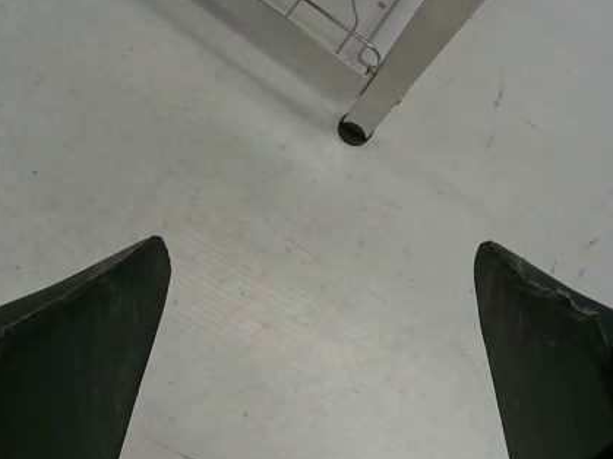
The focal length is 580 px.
* **depth to the point at <340, 277>:** 36.4 cm
* **Distance (the point at <362, 120>, the point at <372, 114>):** 1.4 cm
* **distance the point at <217, 205> to the point at <340, 277>:** 8.8 cm
* **range offset the point at <372, 114> behind the point at <427, 59>:** 7.1 cm
